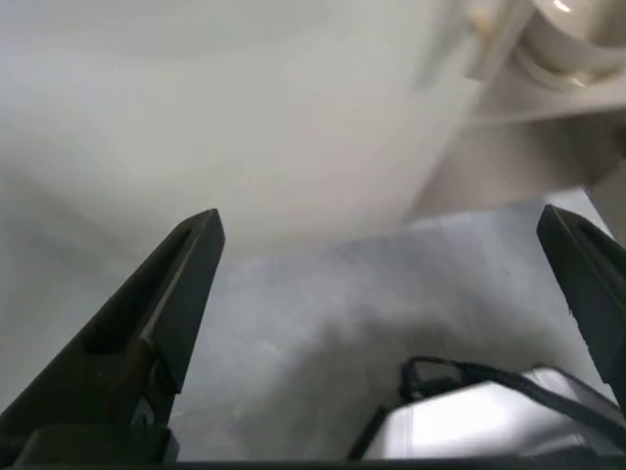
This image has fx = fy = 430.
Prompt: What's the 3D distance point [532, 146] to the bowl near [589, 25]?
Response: distance from point [532, 146] to the bowl near [589, 25] is roughly 26.4cm

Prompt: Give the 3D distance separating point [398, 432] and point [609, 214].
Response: Point [398, 432] and point [609, 214] are 52.7cm apart.

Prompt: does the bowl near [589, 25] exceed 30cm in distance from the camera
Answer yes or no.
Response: Yes

